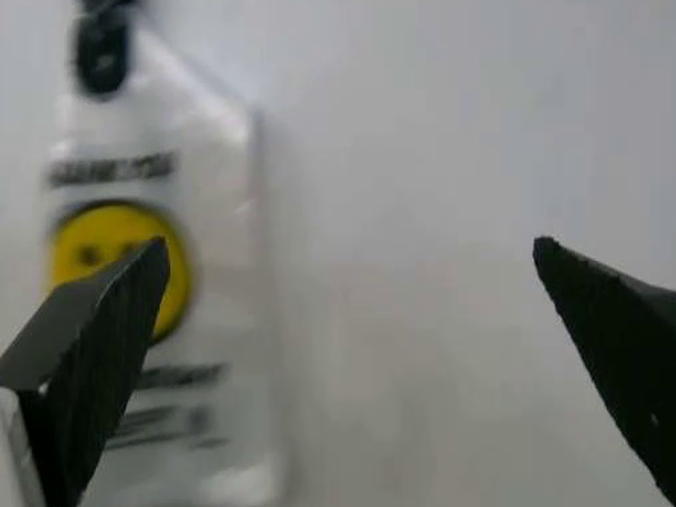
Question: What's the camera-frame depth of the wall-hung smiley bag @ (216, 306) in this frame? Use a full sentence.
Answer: From the lens, the wall-hung smiley bag @ (216, 306) is about 41.2 cm away.

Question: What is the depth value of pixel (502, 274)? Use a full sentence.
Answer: The estimated depth of pixel (502, 274) from the camera is 37.1 cm.

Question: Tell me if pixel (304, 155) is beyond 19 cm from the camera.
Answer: yep

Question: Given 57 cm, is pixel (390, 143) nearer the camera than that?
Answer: yep

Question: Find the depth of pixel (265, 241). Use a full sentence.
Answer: In this image, the depth of pixel (265, 241) is roughly 40.4 cm.

